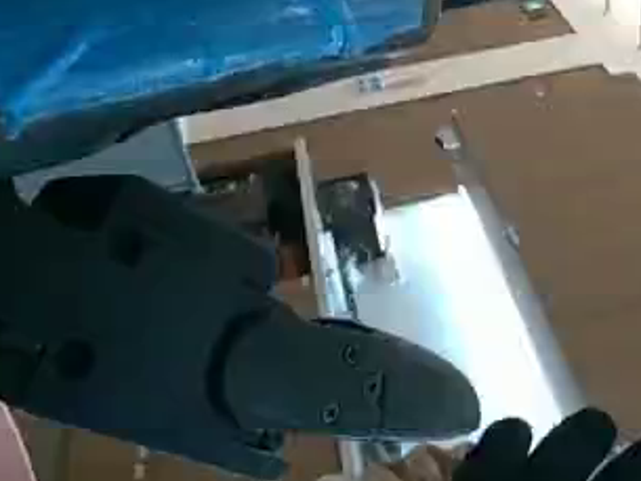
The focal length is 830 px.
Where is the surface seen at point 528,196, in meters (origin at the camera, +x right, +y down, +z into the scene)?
(0.792, -0.169, 3.071)

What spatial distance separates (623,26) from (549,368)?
2.35 metres

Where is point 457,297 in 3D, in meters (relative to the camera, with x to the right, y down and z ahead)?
(0.485, 0.201, 2.892)

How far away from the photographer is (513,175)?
3.18 meters

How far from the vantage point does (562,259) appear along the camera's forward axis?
279.2cm

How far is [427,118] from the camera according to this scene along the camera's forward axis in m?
3.62

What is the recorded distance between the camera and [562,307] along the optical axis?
8.630 ft

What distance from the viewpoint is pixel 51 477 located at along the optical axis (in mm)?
2466

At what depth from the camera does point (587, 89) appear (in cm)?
353.1

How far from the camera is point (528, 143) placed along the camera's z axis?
10.878 ft

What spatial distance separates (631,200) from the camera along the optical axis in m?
2.95

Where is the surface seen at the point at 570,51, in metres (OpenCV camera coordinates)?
(1.240, -0.943, 3.960)

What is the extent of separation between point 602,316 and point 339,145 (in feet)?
4.81

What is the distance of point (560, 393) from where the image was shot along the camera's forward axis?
2406 millimetres
